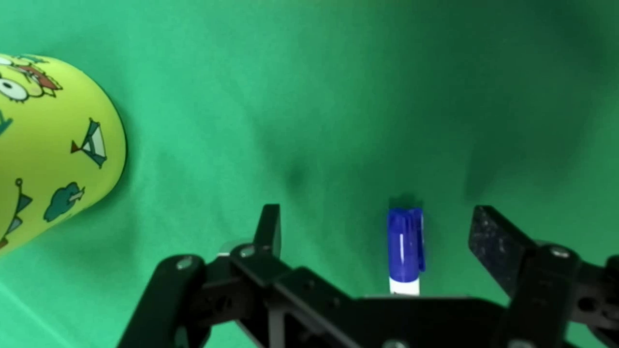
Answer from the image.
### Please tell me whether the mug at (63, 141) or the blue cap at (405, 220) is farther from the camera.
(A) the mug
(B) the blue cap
B

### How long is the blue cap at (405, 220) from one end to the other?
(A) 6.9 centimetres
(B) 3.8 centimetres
B

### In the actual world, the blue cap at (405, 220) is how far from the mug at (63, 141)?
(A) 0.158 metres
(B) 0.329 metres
A

